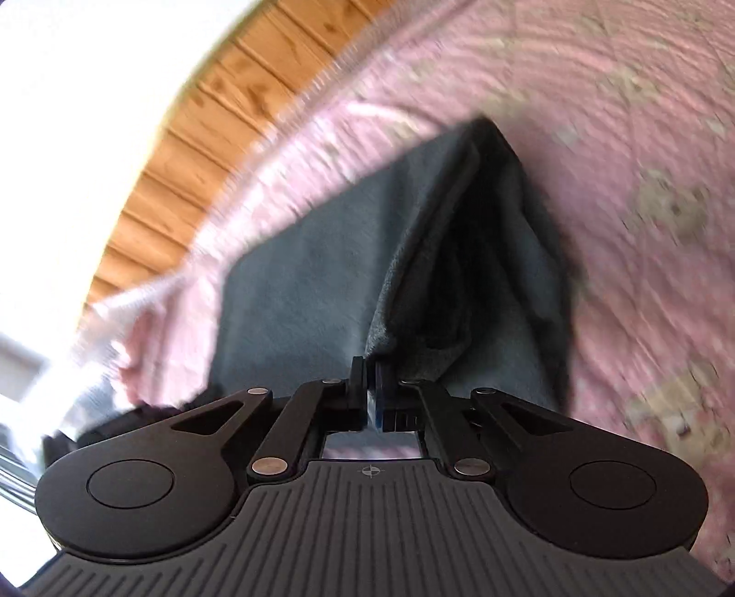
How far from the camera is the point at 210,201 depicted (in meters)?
0.573

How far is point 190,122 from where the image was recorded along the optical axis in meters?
0.463

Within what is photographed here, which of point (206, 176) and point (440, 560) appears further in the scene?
point (206, 176)

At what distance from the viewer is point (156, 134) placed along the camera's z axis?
450mm

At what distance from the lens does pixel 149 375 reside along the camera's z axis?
0.568 meters

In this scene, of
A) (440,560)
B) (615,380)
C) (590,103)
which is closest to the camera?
(440,560)

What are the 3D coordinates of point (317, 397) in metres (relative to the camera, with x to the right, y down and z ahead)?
(-0.014, 0.028, 0.083)

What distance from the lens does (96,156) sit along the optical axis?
0.425 metres

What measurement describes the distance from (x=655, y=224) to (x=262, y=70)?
558mm

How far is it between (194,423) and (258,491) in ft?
0.092

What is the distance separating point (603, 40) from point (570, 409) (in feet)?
1.159

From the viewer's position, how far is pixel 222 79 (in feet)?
1.428

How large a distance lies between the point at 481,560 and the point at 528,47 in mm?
428

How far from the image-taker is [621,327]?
15.7cm

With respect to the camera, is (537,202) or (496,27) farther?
(496,27)

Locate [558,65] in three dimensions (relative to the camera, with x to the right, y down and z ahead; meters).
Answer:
(0.184, -0.223, 0.249)

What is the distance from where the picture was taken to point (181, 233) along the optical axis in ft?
1.938

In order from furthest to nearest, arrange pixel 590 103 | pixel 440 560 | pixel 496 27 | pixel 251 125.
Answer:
1. pixel 251 125
2. pixel 496 27
3. pixel 590 103
4. pixel 440 560

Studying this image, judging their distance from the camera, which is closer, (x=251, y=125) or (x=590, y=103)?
(x=590, y=103)

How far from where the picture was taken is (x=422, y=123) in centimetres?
34.5

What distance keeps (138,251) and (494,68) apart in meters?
0.692

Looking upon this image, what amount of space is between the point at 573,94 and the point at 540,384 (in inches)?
9.98

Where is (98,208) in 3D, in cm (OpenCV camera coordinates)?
(-53.0, -15.2, 48.4)
